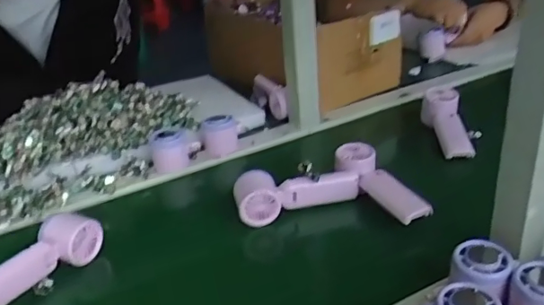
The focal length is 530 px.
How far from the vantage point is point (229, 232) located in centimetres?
79.7

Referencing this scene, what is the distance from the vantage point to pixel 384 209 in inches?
26.42

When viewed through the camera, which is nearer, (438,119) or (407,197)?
(407,197)

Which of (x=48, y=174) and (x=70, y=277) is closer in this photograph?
(x=70, y=277)

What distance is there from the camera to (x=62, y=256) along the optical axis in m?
0.624

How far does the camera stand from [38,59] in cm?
94.9

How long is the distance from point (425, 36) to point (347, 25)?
29.2cm

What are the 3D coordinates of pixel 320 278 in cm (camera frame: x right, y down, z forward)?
(6.8, 17.4, 72.9)

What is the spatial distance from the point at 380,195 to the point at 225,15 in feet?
1.847

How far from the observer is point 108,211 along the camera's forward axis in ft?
3.154

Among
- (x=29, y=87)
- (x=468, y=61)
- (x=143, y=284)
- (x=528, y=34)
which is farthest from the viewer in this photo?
(x=468, y=61)

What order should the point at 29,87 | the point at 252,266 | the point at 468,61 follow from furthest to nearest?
the point at 468,61
the point at 29,87
the point at 252,266

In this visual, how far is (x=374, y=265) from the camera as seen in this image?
0.688 metres

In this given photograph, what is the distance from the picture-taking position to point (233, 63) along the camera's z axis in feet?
3.623

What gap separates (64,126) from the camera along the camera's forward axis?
800mm

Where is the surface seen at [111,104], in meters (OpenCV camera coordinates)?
(-0.254, -0.076, 0.835)

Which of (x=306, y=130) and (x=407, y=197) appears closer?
(x=407, y=197)

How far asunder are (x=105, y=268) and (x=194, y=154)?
0.226 metres

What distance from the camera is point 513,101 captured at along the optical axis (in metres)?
0.503

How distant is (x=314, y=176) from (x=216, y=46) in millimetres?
557

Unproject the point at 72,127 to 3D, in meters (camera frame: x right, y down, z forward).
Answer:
(-0.304, -0.038, 0.803)

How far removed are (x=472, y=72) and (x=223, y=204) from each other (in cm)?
56.0

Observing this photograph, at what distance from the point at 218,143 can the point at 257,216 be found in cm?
20.1
